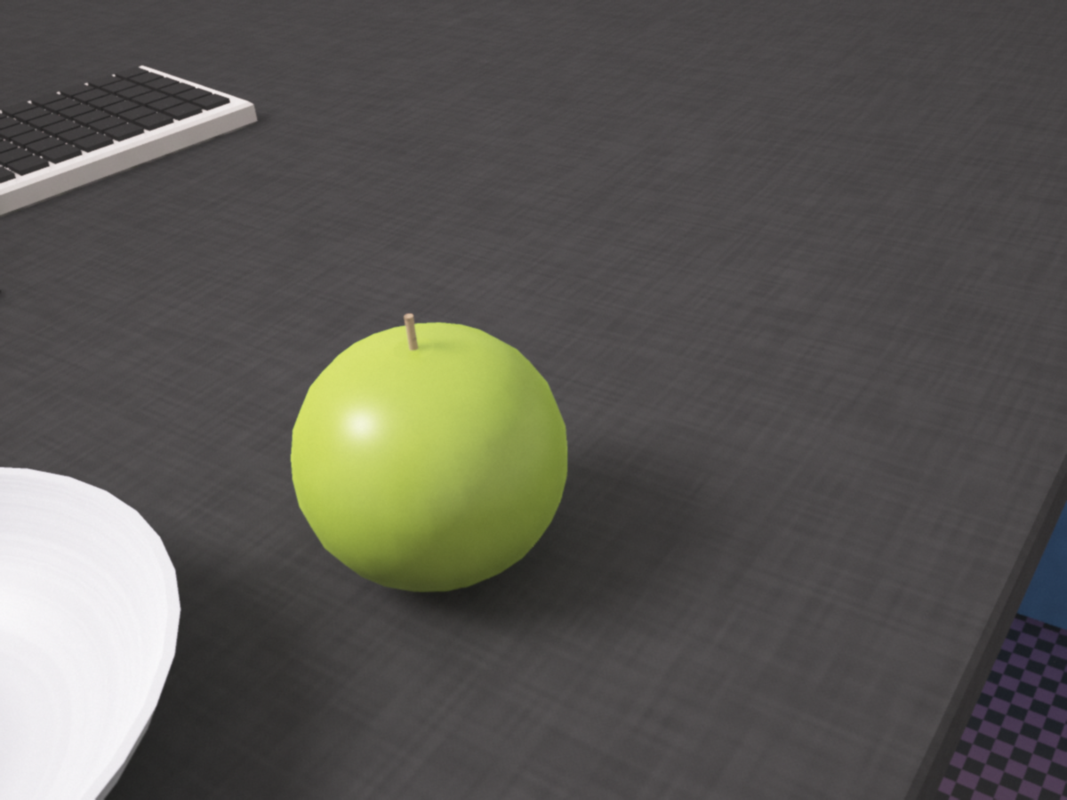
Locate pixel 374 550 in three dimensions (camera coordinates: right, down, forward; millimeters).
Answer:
(-42, 40, 301)

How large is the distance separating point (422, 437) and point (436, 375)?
0.019 meters

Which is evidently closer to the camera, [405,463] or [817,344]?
[405,463]

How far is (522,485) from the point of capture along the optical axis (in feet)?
0.990

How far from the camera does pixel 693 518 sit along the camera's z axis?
1.159 ft

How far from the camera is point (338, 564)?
0.349 m

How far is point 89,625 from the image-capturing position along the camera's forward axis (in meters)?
0.315

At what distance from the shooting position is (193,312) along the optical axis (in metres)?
0.491

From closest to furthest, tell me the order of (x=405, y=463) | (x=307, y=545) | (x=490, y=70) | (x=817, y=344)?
(x=405, y=463)
(x=307, y=545)
(x=817, y=344)
(x=490, y=70)

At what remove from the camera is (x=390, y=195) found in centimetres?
57.9

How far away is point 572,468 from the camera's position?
1.244 ft

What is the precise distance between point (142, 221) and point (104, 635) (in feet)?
1.040

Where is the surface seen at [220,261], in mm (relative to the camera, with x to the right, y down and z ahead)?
(-145, -64, 530)

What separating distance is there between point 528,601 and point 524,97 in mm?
429

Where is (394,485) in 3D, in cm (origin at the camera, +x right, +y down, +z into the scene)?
(-3.6, 2.2, 29.1)

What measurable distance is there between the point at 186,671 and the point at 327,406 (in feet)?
0.281

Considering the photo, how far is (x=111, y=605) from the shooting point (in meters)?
0.313

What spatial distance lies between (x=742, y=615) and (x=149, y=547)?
0.534 feet

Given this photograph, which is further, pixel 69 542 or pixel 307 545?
pixel 307 545

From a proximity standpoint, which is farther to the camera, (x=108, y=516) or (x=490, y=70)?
(x=490, y=70)

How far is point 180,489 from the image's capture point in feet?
1.268

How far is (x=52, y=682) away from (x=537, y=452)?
14.6cm

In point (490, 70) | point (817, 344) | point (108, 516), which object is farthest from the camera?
point (490, 70)
